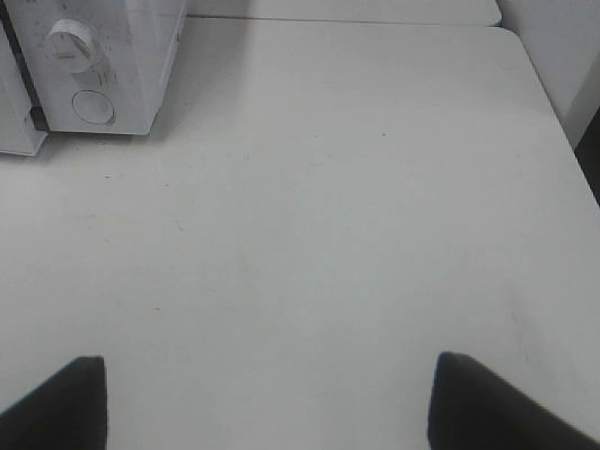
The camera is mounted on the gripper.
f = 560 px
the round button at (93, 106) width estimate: 0.035 meters
